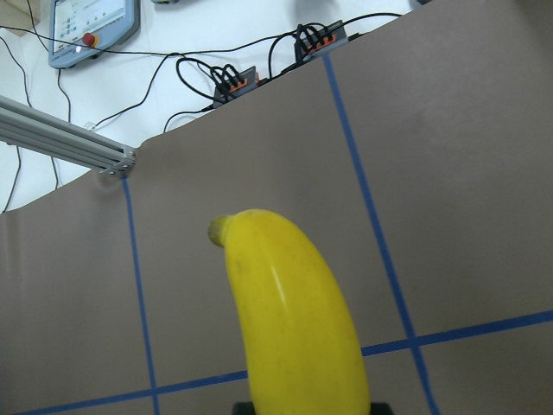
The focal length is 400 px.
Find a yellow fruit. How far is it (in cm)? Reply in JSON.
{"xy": [306, 367], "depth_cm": 12.9}
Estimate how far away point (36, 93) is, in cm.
107.3
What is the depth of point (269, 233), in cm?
15.9
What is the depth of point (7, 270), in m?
0.820
